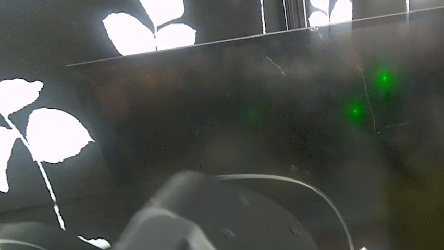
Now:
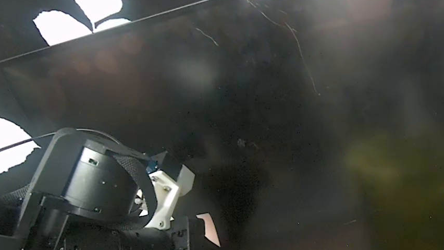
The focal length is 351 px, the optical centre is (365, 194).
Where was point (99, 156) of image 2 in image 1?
moved
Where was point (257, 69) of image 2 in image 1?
[320, 101]
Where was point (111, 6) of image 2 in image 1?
[174, 12]
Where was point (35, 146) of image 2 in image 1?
[91, 141]
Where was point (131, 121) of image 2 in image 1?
[190, 134]
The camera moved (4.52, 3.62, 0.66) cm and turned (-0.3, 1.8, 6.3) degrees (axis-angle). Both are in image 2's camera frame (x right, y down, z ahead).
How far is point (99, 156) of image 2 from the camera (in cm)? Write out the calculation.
Same point in image 1: it moved, so can't triangulate
Estimated depth: about 28.0 cm
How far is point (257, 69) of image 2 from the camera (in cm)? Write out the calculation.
Same point in image 1: (320, 101)
Lens distortion: small, but non-square pixels can throw off triangulation
Estimated depth: about 38.7 cm
